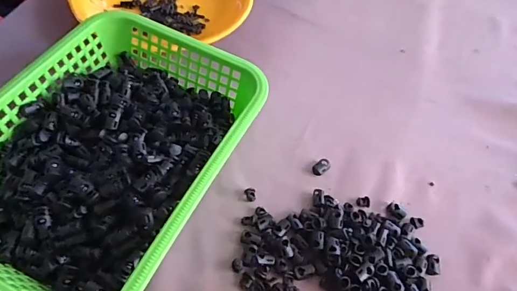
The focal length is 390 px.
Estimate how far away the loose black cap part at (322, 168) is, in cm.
44.3
